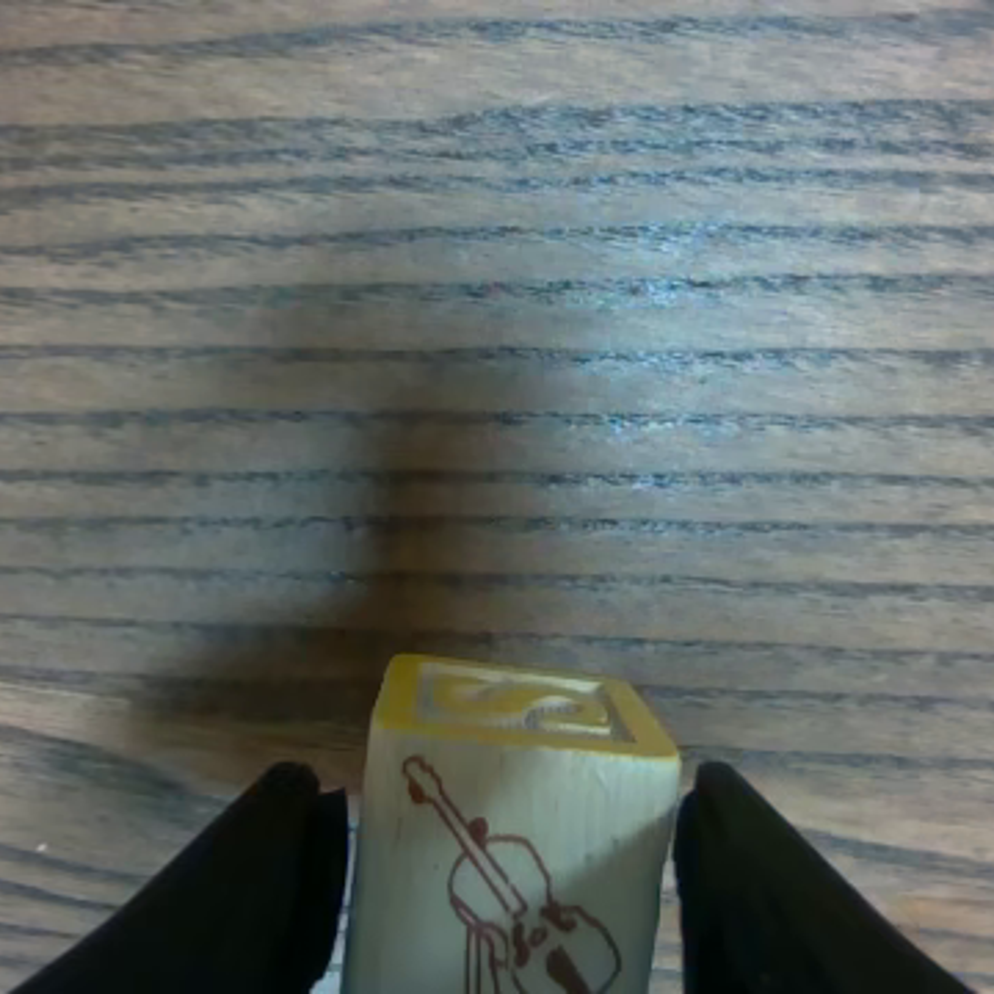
Prompt: Would you say the end effector should go up or down, in its camera view, to point directly at the violin block?
Response: Up

Prompt: how far sideways is the violin block from the tool tip
Response: Right by 5 mm

